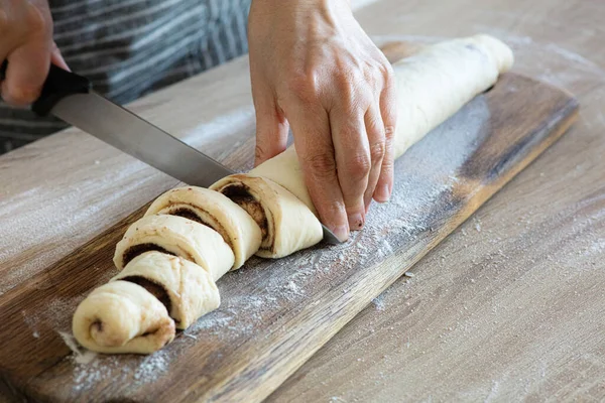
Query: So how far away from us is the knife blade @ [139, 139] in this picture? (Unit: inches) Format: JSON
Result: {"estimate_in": 25.0}
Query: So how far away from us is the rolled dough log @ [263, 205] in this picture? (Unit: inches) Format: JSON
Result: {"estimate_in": 23.0}
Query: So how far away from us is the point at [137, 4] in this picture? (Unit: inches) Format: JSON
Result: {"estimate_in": 30.8}
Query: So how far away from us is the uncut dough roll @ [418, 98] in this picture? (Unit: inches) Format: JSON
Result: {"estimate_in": 27.3}
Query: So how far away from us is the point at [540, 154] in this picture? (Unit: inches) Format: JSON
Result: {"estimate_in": 28.9}
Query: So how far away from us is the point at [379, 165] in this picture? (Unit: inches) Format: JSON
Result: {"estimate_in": 23.8}
